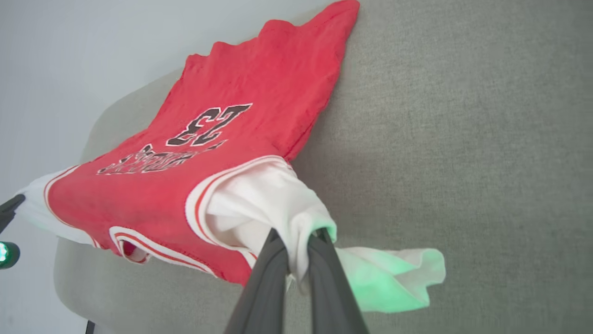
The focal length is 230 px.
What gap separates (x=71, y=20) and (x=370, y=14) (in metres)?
0.705

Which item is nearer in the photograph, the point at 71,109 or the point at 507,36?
the point at 507,36

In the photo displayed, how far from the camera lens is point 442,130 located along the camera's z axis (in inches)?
7.78

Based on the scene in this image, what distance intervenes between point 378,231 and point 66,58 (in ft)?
3.084

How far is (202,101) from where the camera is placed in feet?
1.119

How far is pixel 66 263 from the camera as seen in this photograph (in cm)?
42.9

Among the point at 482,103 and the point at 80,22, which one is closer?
the point at 482,103

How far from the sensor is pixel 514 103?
18.3cm

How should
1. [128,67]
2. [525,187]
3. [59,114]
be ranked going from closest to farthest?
[525,187] < [128,67] < [59,114]

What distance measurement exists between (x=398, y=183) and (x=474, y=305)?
101 mm

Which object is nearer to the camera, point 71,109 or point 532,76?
point 532,76

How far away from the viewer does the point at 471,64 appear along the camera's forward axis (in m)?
0.207

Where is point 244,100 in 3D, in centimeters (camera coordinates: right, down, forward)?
(-6.5, -8.4, 29.3)

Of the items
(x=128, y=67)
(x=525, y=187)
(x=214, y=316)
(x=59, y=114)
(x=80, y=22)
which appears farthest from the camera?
(x=59, y=114)

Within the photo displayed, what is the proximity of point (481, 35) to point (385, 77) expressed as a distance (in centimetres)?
9.6

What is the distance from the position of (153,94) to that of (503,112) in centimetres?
53.2

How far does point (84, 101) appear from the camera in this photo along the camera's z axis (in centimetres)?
76.9

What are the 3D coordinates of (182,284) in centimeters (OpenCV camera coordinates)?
(-13.6, 14.3, 27.4)

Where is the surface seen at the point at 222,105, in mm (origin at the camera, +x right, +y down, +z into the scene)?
(-98, -81, 309)

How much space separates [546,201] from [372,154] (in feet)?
0.422

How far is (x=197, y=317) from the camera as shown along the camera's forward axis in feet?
0.838

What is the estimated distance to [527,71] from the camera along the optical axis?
0.613ft

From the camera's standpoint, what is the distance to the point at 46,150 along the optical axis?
0.802m
